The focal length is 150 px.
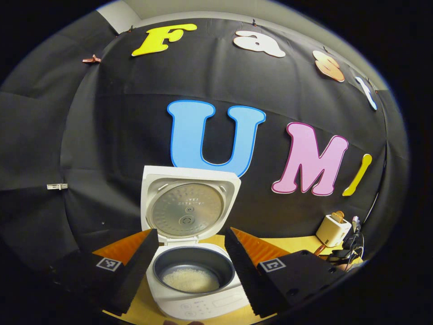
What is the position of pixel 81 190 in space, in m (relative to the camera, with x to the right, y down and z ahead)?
(-0.579, 0.138, 0.413)

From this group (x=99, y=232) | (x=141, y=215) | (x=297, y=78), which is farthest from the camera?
(x=99, y=232)

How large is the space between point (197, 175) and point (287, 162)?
0.357 meters

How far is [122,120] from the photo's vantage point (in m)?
0.458

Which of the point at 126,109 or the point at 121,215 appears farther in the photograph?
the point at 121,215

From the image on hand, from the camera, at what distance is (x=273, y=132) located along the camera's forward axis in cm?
46.5

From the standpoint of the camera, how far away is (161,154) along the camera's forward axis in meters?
0.490

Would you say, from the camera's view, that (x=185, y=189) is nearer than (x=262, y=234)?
Yes

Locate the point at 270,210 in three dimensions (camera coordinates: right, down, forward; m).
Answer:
(0.239, 0.227, 0.556)

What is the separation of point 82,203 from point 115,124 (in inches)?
17.15

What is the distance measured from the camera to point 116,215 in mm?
536

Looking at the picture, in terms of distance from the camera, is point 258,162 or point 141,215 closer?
point 141,215

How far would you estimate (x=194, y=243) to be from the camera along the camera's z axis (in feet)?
1.225

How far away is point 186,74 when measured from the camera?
1.416ft

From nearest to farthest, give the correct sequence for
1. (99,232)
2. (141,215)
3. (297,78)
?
(141,215), (297,78), (99,232)

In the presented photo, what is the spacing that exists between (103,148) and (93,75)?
43.2 centimetres

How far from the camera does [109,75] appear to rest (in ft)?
1.316

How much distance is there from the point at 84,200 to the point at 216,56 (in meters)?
0.896

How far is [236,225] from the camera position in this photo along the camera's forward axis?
586 mm

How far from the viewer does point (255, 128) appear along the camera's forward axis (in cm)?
46.1

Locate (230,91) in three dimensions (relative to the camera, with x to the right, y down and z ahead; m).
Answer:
(0.058, -0.277, 0.443)

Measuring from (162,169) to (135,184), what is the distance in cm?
35.4

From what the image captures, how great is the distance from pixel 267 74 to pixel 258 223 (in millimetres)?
695
